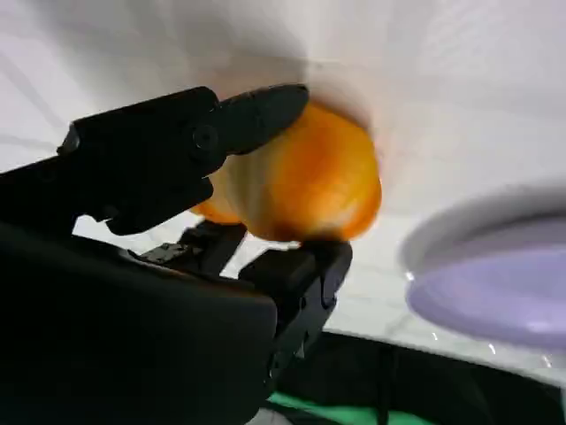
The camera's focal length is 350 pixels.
The distance between the camera and the surface at (344, 169) comes out to 11.5 cm.
In this image, the depth of the surface at (340, 390) is roughly 74.7 cm.
The scene depth at the surface at (455, 223) is 19.2 cm.
The image puts the surface at (392, 224) at a depth of 21.0 cm.
From the camera's viewpoint, the farther of the surface at (517, 127) and the surface at (322, 375) is the surface at (322, 375).
From the viewpoint of this photo, the surface at (183, 75) is 14.6 cm away.
